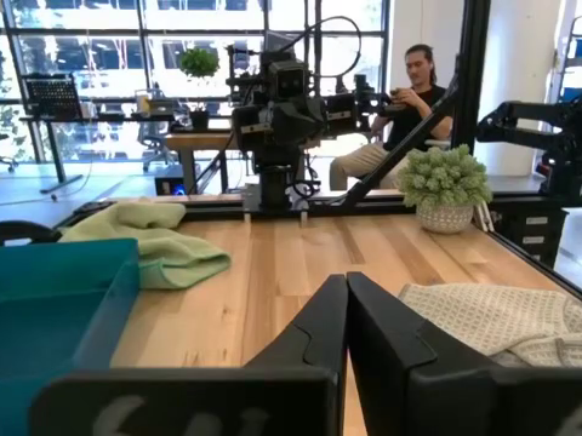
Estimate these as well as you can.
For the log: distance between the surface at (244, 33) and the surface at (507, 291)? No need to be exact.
431 cm

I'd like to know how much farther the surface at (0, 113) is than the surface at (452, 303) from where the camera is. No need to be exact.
389 cm

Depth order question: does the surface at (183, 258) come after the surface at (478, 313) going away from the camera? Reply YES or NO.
YES

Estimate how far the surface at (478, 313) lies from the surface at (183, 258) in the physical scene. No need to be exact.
39 cm

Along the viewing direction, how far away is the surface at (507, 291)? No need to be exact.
43 cm

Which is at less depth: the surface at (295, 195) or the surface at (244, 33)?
the surface at (295, 195)

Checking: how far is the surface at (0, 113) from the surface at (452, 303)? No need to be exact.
522 cm

